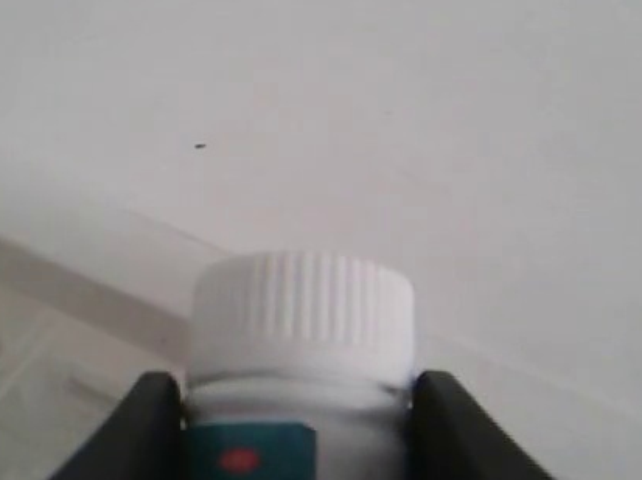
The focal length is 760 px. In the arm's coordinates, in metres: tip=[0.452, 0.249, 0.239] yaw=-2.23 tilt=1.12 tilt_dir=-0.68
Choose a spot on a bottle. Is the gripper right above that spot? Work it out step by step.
Bottle: at (300, 459)
Spot straight below the gripper: (297, 426)
Offset right in the image ≈ -0.001 m
Offset up in the image ≈ -0.016 m
Image right, in the arm's axes = (cos(yaw), sin(yaw)) = (cos(-2.23), sin(-2.23)) = (-0.612, -0.790)
Image up, in the arm's axes = (-sin(yaw), cos(yaw)) = (0.790, -0.612)
Move = offset right × image right + offset up × image up = -0.001 × (-0.612, -0.790) + (-0.016) × (0.790, -0.612) = (-0.012, 0.011) m
Goal = tip + move = (0.452, 0.249) + (-0.012, 0.011) = (0.440, 0.260) m
Distance to move = √((-0.012)² + 0.011²) = 0.016 m
Lined up (within 0.02 m)? 0.016 < 0.02, so yes
